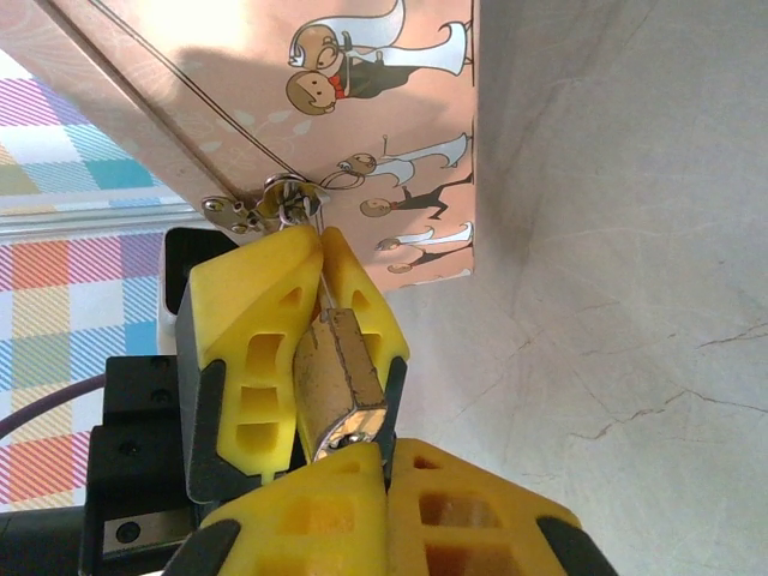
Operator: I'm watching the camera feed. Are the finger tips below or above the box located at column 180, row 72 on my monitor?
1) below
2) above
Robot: 1
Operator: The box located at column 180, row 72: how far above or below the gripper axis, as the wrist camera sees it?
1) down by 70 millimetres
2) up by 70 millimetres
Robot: 2
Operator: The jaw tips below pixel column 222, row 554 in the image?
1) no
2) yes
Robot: 1
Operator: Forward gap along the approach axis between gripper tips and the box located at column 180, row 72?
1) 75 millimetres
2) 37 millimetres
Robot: 2
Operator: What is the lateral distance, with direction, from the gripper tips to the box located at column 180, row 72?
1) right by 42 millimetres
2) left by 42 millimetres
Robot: 2
